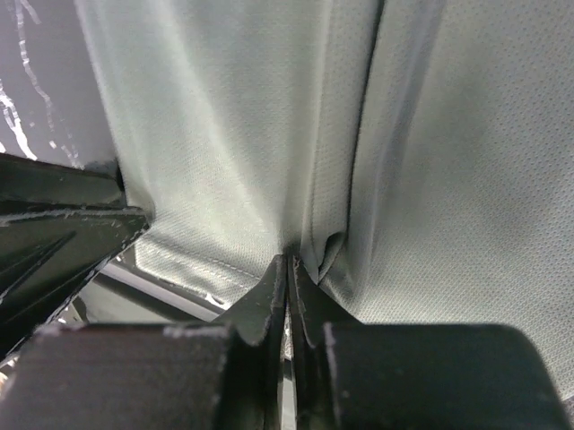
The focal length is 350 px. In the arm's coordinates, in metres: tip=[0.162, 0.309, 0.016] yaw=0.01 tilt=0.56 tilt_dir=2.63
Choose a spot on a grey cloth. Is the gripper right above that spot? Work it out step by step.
Grey cloth: at (262, 116)
Where the gripper would land: (289, 261)
Gap right in the picture ≈ -0.009 m
Gap up in the picture ≈ 0.062 m
Picture right, in the arm's axes = (cos(yaw), sin(yaw)) = (cos(0.01), sin(0.01)) = (1.000, 0.010)
Picture up, in the arm's axes = (-sin(yaw), cos(yaw)) = (-0.010, 1.000)
Move = gap right × picture right + gap up × picture up = -0.009 × (1.000, 0.010) + 0.062 × (-0.010, 1.000) = (-0.010, 0.062) m
New position = tip + move = (0.162, 0.309) + (-0.010, 0.062) = (0.152, 0.371) m
Distance to move = √((-0.010)² + 0.062²) = 0.063 m
Lined up (within 0.02 m)? 0.063 ≥ 0.02, so no
